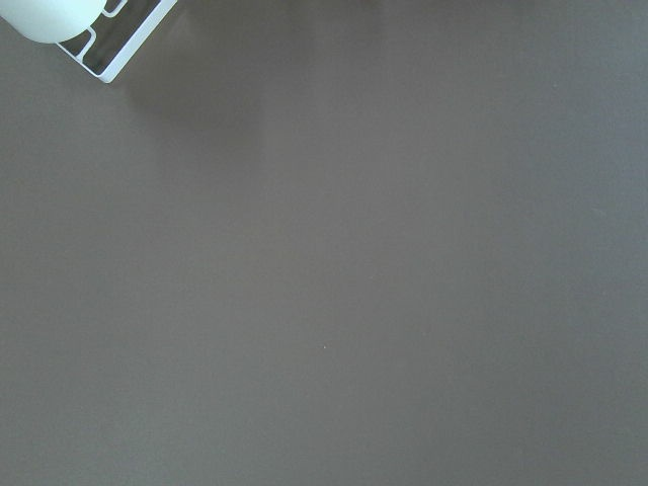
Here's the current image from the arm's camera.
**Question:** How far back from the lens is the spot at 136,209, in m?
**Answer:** Around 0.37 m

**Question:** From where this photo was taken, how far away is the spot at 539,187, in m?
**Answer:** Around 0.35 m

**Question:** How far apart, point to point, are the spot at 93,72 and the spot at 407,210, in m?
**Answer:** Around 0.27 m

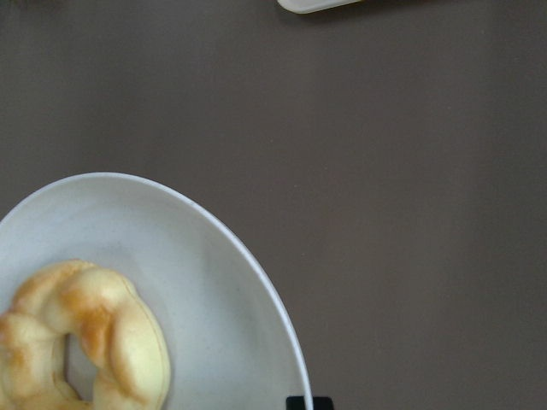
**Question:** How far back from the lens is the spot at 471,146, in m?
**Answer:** Around 0.27 m

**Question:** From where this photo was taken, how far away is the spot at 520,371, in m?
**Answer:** Around 0.25 m

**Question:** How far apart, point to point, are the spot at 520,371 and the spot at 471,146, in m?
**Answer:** Around 0.15 m

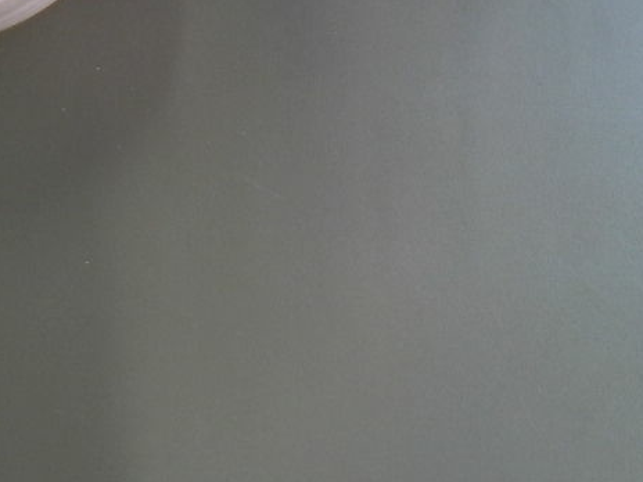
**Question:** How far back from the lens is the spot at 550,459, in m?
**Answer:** Around 0.33 m

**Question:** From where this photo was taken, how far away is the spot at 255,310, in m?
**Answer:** Around 0.30 m

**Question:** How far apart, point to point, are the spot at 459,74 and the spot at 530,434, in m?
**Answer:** Around 0.18 m

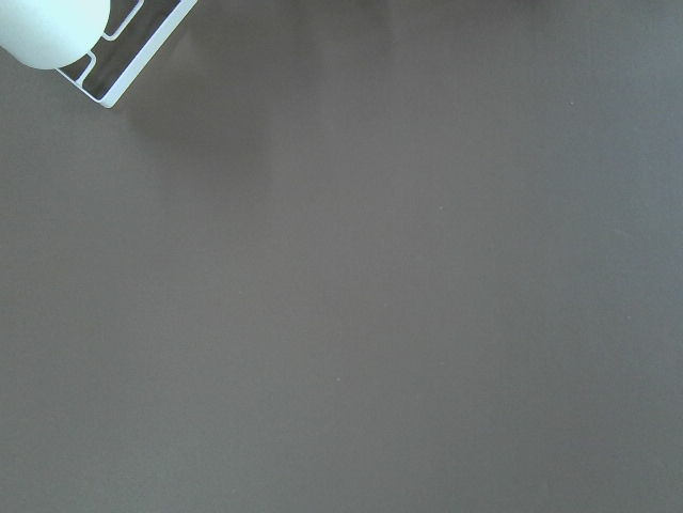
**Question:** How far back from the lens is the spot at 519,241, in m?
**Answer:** Around 0.36 m

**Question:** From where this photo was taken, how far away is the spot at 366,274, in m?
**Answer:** Around 0.36 m

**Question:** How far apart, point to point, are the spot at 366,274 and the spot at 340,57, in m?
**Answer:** Around 0.16 m

